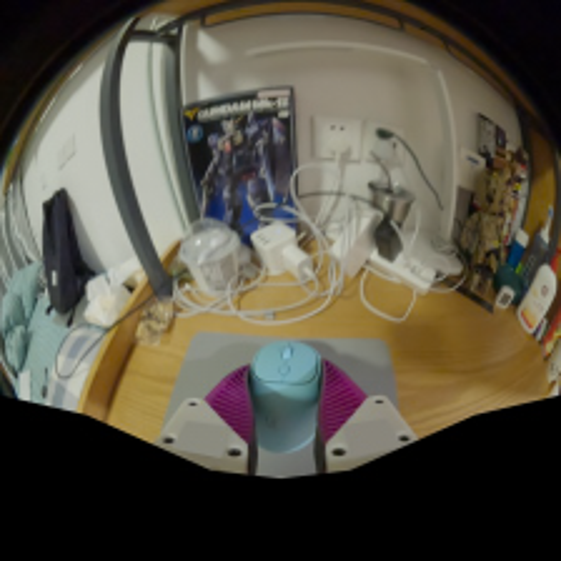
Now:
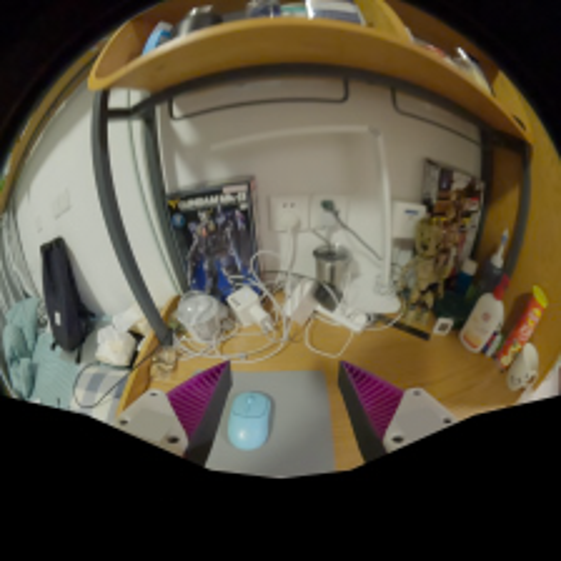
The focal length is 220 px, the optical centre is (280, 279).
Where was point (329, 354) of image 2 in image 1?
[392, 317]
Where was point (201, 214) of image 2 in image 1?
[226, 123]
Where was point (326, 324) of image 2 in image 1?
[382, 279]
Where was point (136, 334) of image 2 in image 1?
[131, 287]
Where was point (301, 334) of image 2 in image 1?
[354, 287]
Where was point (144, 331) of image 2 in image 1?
[139, 283]
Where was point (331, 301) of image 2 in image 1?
[397, 245]
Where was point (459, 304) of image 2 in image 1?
[514, 277]
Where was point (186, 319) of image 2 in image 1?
[192, 256]
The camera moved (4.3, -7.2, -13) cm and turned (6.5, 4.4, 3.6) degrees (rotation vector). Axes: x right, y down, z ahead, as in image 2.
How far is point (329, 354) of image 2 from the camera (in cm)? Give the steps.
In image 1: (392, 317)
Lens distortion: too large to triangulate
Estimated depth ≈ 41.8 cm
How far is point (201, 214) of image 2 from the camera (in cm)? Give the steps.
In image 1: (226, 123)
Lens distortion: too large to triangulate
Estimated depth ≈ 42.0 cm
